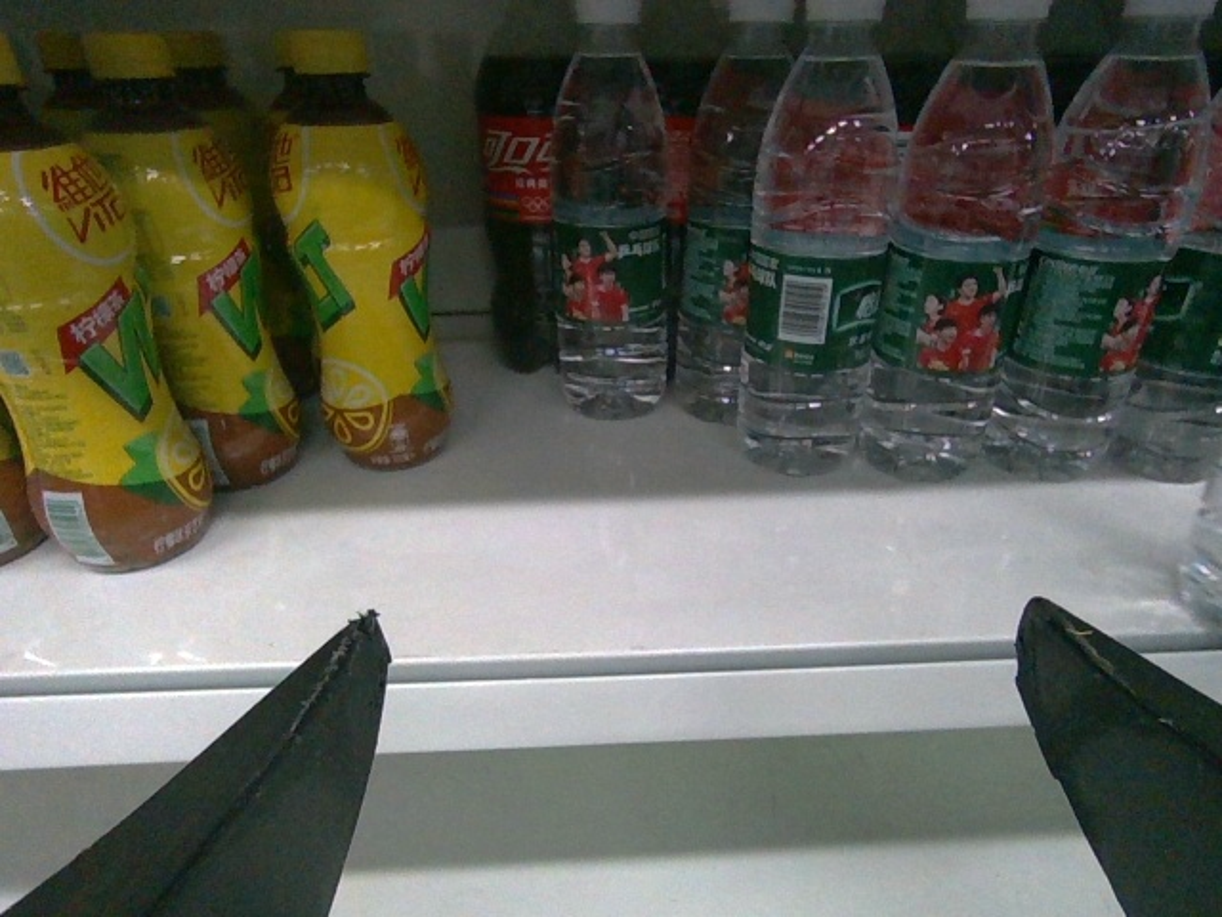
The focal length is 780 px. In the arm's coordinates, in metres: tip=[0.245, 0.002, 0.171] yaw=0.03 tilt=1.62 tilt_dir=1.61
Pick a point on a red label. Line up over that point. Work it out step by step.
Red label: at (514, 191)
Where the gripper would land: below the image
Error right in the image ≈ -0.076 m
Error up in the image ≈ 0.398 m
Image right, in the arm's axes = (cos(yaw), sin(yaw)) = (cos(0.03), sin(0.03)) = (1.000, 0.030)
Image up, in the arm's axes = (-sin(yaw), cos(yaw)) = (-0.030, 1.000)
Move = error right × image right + error up × image up = -0.076 × (1.000, 0.030) + 0.398 × (-0.030, 1.000) = (-0.088, 0.396) m
Goal = tip + move = (0.245, 0.002) + (-0.088, 0.396) = (0.157, 0.398) m
Length of the move = √((-0.088)² + 0.396²) = 0.406 m
Already lined up (within 0.02 m)? 0.406 ≥ 0.02, so no
